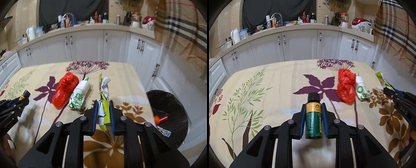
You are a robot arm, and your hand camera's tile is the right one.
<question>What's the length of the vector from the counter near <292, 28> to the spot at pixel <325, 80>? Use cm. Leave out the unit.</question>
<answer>84.0</answer>
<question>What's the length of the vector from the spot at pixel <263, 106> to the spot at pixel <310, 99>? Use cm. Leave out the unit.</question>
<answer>12.5</answer>
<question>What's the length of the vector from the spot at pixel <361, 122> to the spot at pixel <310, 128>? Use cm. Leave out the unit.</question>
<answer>11.5</answer>
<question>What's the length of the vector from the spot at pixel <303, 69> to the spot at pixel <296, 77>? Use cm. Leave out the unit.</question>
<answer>4.7</answer>
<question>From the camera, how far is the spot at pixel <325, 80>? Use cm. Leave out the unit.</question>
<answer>22.9</answer>
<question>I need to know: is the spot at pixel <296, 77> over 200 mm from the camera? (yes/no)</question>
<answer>Yes</answer>
